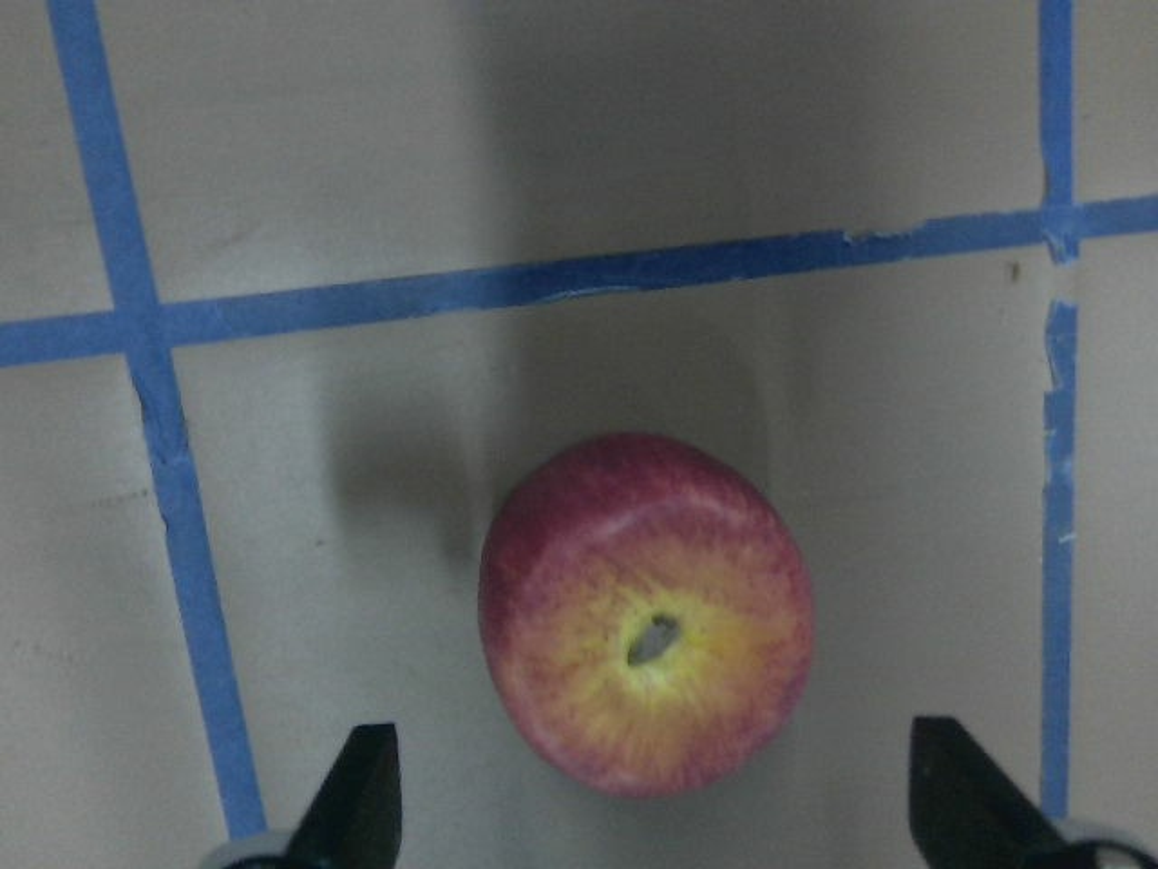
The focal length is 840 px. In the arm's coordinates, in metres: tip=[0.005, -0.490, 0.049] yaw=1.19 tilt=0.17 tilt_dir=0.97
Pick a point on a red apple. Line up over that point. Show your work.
Red apple: pixel (645, 614)
Going straight down, the gripper lands at: (637, 715)
Error right in the picture ≈ 0.003 m
Error up in the picture ≈ 0.020 m
Picture right, in the arm's axes = (cos(yaw), sin(yaw)) = (cos(1.19), sin(1.19)) = (0.372, 0.928)
Picture up, in the arm's axes = (-sin(yaw), cos(yaw)) = (-0.928, 0.372)
Move = error right × picture right + error up × picture up = 0.003 × (0.372, 0.928) + 0.020 × (-0.928, 0.372) = (-0.017, 0.010) m
Target = tip + move = (0.005, -0.490) + (-0.017, 0.010) = (-0.012, -0.480) m
Distance to move = √((-0.017)² + 0.010²) = 0.01972 m
Already lined up (within 0.02 m)? 0.01972 < 0.02, so yes
